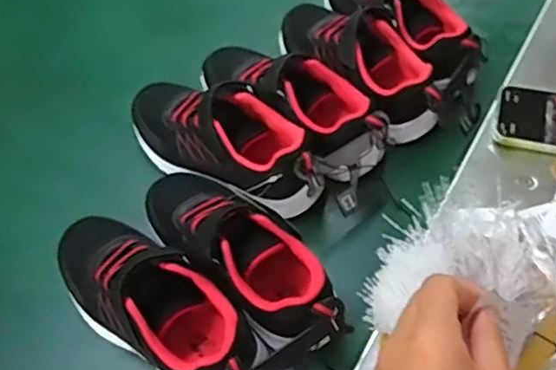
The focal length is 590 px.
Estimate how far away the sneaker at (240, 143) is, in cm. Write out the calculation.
Edges: (131, 109), (324, 181)
Real size parallel to the image plane ~ 19.5 cm
Apparent size = sqrt((324 - 131)**2 + (181 - 109)**2) = 206 px
Depth = focal length * real size / apparent size = 590 * 19.5 / 206 = 55.8 cm
